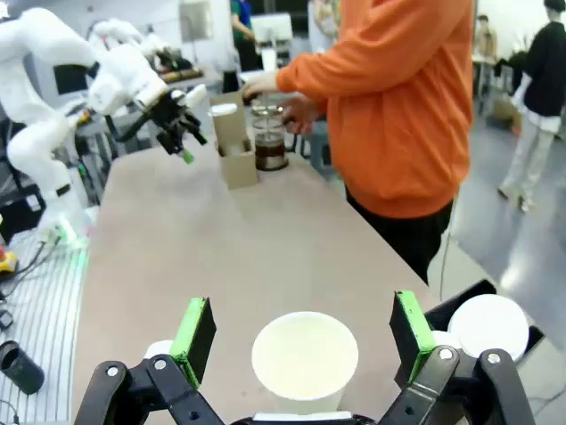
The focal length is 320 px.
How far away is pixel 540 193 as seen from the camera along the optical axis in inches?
93.33

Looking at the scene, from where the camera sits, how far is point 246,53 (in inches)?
165.98

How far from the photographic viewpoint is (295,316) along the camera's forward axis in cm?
28.6

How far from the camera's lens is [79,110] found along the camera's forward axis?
2321 millimetres

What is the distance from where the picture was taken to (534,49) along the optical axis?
1.524 m

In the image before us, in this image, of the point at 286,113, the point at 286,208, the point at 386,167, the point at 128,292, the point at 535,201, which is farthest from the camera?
the point at 535,201

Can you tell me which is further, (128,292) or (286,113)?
(286,113)

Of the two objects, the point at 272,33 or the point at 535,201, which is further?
the point at 272,33

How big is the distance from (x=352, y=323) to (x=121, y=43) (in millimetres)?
2646

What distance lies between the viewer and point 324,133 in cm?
236.7

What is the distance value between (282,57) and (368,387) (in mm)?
5590

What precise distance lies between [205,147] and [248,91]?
0.370m

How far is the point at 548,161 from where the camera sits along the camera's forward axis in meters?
2.922

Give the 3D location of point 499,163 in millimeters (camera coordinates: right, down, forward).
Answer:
(2288, -530, 2874)

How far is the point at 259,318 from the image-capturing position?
48.2 cm

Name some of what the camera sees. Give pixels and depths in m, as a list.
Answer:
- drink (270,157): 0.875 m

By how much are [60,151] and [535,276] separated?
354.1cm

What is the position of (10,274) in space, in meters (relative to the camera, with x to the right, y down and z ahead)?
(-0.890, 0.198, 0.772)
